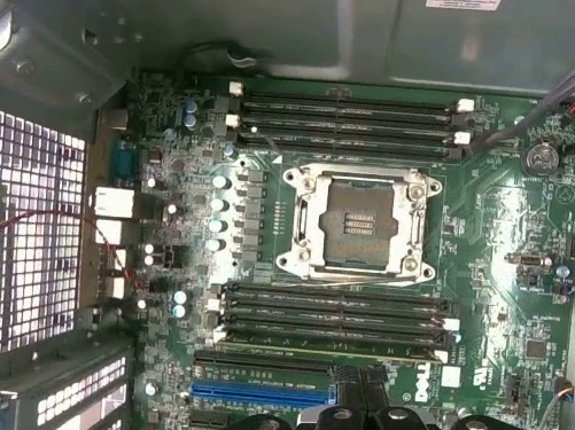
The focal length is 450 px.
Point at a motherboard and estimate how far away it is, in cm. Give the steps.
Position in the image: (328, 231)
Endpoints: (128, 266), (570, 286)
Size in the image = √((570 - 128)² + (286 - 266)²) = 442 px
Real size ≈ 28.6 cm
Distance from the camera = focal length · real size / size in the image = 450 · 28.6 / 442 = 29.1 cm
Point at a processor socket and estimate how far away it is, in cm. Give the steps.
Position in the image: (358, 213)
Endpoints: (294, 220), (424, 230)
Size in the image = √((424 - 294)² + (230 - 220)²) = 130 px
Real size ≈ 8.3 cm
Distance from the camera = focal length · real size / size in the image = 450 · 8.3 / 130 = 28.7 cm
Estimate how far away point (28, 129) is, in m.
0.21
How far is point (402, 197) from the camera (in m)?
0.29
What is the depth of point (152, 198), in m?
0.30
